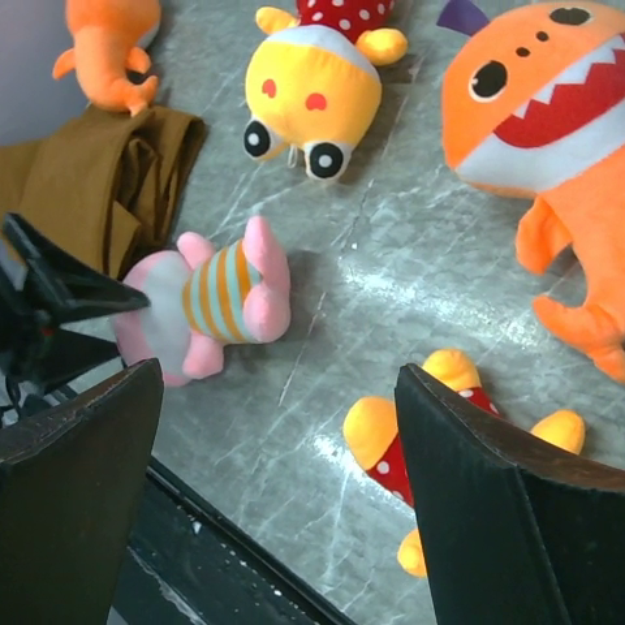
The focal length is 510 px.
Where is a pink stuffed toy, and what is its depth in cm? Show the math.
Location: (212, 298)
Edge pixels: (120, 349), (284, 255)
Apparent span = sqrt((284 - 120)^2 + (349 - 255)^2) = 189 px
Real span: about 16.5 cm
Depth = focal length * real span / apparent span = 510 * 16.5 / 189 = 44.5 cm
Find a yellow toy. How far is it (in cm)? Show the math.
Location: (314, 87)
Edge pixels: (248, 71), (380, 94)
Apparent span = sqrt((380 - 248)^2 + (94 - 71)^2) = 134 px
Real span: about 11.0 cm
Depth = focal length * real span / apparent span = 510 * 11.0 / 134 = 41.9 cm
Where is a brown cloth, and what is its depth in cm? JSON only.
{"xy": [97, 185], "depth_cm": 54.0}
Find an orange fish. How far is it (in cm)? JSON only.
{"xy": [557, 120], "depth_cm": 27.1}
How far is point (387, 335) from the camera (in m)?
0.392
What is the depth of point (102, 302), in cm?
38.7
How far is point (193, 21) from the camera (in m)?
0.627
